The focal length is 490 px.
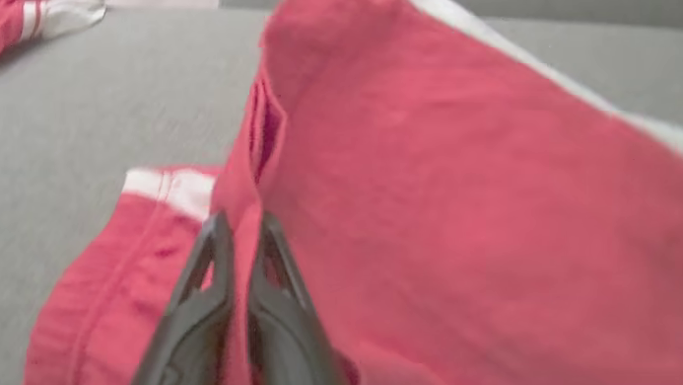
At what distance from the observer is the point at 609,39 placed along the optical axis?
300 mm

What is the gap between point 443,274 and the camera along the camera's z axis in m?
0.16

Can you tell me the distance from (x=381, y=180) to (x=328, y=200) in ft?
0.07

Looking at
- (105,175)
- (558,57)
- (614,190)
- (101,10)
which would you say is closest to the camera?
(614,190)

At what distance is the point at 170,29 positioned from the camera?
1.168 feet

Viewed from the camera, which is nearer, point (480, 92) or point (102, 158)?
point (480, 92)

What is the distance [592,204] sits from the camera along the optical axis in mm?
173

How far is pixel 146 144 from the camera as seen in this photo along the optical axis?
24.7 centimetres

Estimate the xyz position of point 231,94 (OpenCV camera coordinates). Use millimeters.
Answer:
(-64, -57, 276)

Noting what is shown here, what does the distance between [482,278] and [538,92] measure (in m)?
0.08

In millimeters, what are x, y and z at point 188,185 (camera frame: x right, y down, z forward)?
(-60, -3, 187)

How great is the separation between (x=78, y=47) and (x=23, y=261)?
0.707 feet

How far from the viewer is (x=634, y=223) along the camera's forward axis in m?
0.17

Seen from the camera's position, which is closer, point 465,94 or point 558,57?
point 465,94

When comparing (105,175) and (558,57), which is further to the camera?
(558,57)

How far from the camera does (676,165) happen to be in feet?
0.61

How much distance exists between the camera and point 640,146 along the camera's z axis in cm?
18.7

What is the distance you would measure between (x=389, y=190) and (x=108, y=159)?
15.9 cm

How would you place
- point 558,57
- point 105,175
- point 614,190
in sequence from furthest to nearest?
point 558,57
point 105,175
point 614,190

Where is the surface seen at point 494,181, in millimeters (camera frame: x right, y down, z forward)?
(49, -4, 174)

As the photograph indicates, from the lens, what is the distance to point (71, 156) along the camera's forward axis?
0.812 feet

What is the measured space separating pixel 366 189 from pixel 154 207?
0.270ft

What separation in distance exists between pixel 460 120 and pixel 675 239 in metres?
0.07
